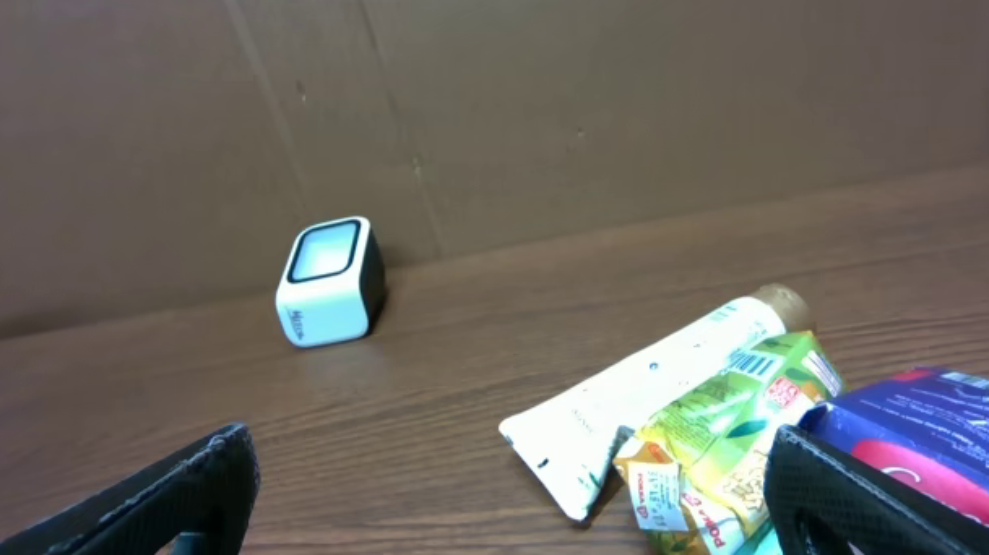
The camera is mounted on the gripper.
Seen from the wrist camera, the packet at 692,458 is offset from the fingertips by 90 mm to the right.
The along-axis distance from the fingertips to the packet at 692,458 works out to 123 mm.
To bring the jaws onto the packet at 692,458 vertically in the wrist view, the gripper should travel 125 mm down.
